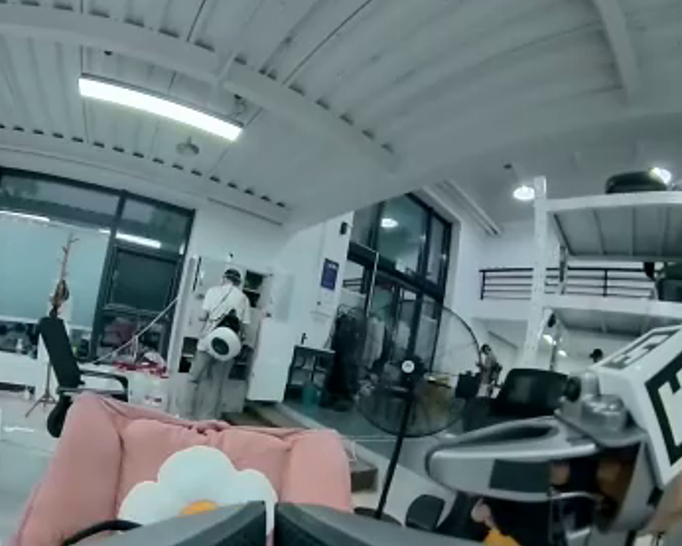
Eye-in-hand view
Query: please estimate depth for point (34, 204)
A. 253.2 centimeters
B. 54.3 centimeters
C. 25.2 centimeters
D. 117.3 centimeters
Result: A. 253.2 centimeters
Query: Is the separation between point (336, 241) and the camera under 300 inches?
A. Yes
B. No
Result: A. Yes
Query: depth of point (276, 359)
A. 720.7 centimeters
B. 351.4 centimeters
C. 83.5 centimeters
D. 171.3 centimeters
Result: B. 351.4 centimeters
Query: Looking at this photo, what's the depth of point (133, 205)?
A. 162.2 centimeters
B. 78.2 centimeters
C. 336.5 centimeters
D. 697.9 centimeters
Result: C. 336.5 centimeters
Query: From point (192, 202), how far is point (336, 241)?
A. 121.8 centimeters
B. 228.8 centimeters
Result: B. 228.8 centimeters
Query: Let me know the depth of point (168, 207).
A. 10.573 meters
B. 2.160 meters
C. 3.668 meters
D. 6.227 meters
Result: C. 3.668 meters
